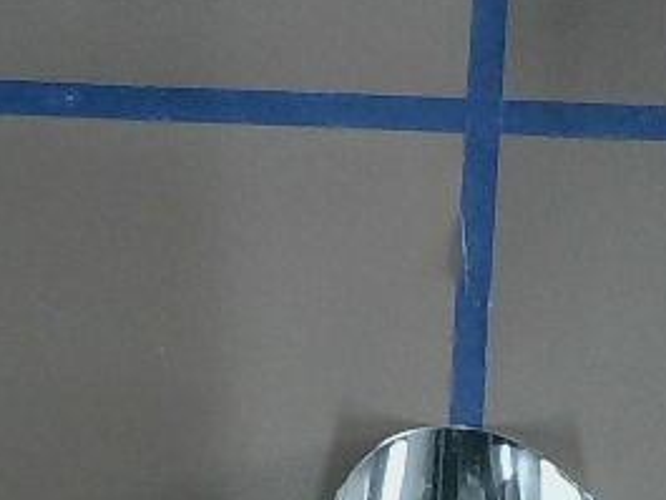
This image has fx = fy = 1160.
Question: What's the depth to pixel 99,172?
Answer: 33.5 centimeters.

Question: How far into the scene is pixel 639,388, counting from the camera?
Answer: 33.6 centimeters.

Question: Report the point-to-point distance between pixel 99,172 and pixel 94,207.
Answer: 1.0 centimeters.

